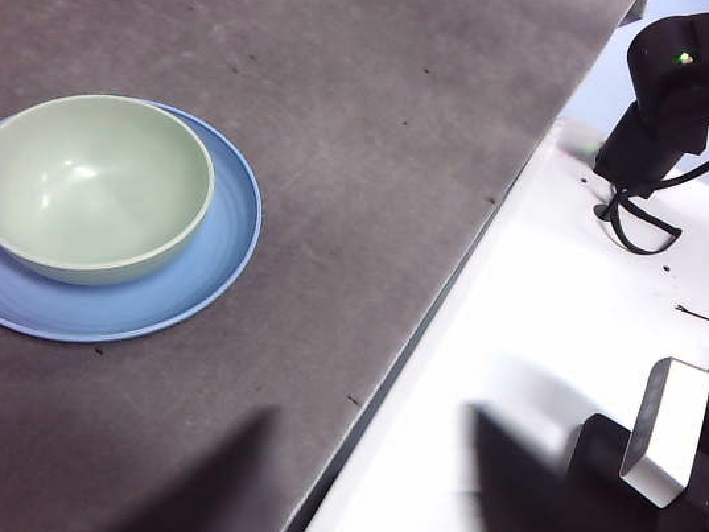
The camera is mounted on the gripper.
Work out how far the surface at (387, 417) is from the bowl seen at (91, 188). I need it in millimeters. 264
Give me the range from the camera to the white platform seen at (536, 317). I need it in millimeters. 446
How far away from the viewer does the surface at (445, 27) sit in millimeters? 635
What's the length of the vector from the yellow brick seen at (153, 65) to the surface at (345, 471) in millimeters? can't see any yellow brick
